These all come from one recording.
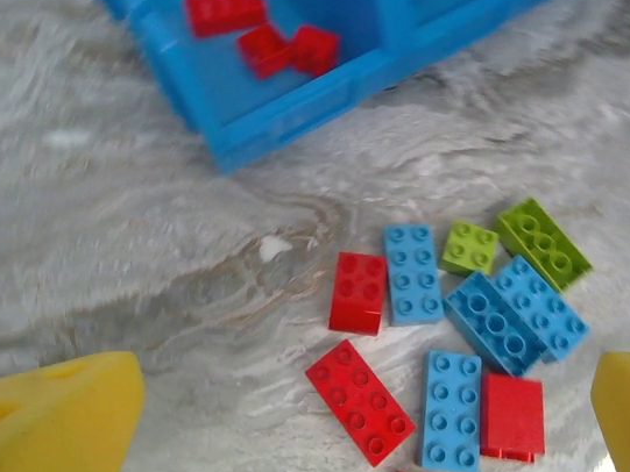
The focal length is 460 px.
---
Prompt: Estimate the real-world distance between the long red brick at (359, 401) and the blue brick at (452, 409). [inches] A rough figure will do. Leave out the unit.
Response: 2

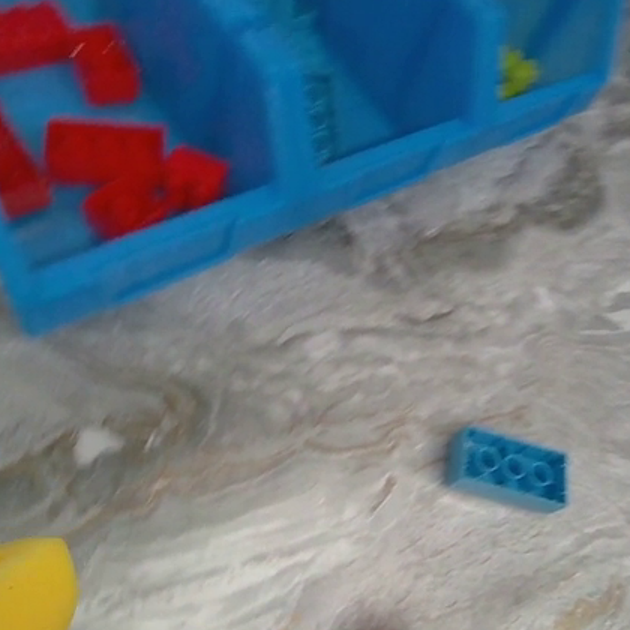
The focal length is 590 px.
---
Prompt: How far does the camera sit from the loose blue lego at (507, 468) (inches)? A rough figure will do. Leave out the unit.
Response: 13

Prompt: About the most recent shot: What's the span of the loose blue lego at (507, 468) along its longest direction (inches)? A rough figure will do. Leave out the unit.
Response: 3

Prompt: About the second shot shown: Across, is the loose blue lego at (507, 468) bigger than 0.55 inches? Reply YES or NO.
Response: YES.

